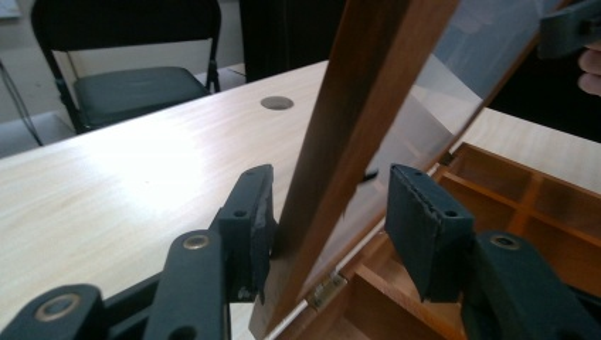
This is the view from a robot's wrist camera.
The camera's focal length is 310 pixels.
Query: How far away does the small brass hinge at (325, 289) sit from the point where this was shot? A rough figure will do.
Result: approx. 16 centimetres
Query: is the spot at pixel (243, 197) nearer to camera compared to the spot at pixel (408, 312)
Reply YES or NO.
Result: YES
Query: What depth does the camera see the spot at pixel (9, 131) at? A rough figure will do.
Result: approx. 121 centimetres
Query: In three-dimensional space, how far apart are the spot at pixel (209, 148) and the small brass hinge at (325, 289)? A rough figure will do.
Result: approx. 24 centimetres
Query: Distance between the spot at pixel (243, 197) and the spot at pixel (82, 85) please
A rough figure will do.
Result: approx. 121 centimetres
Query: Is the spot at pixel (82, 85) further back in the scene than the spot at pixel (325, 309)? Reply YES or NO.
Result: YES
